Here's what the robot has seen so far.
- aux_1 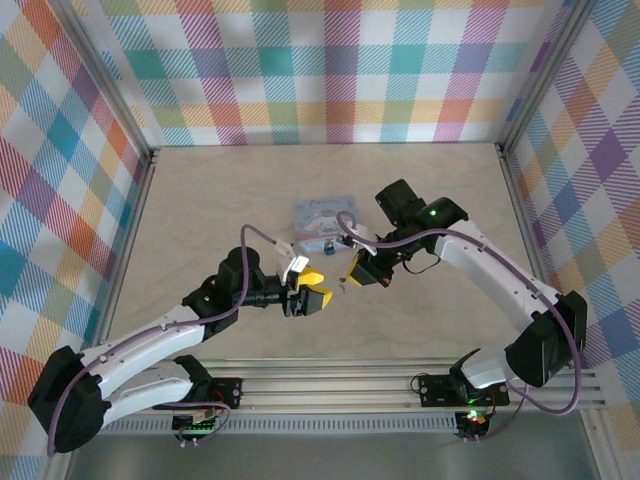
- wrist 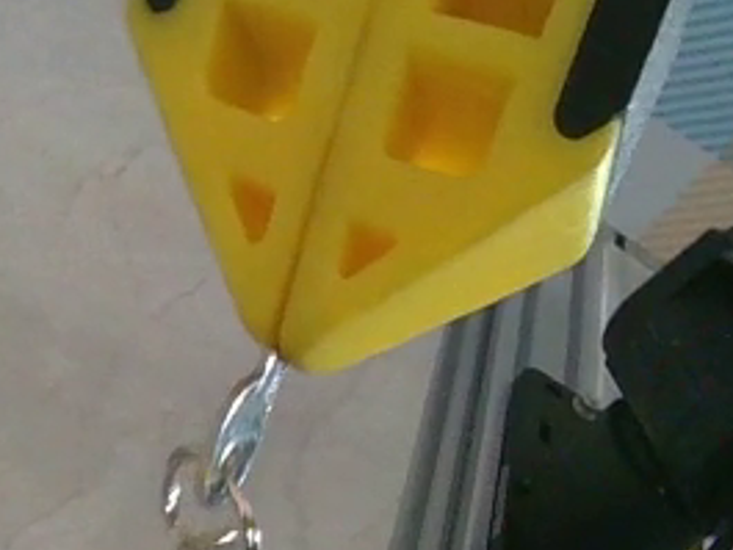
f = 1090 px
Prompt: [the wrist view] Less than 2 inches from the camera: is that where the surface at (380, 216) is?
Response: No.

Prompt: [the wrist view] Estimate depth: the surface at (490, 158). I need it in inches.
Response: 4.0

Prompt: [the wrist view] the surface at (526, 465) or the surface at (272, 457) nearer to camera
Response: surface at (272, 457)

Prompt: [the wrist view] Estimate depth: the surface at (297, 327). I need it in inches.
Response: 4.3

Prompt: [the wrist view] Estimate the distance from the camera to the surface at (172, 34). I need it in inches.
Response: 4.3

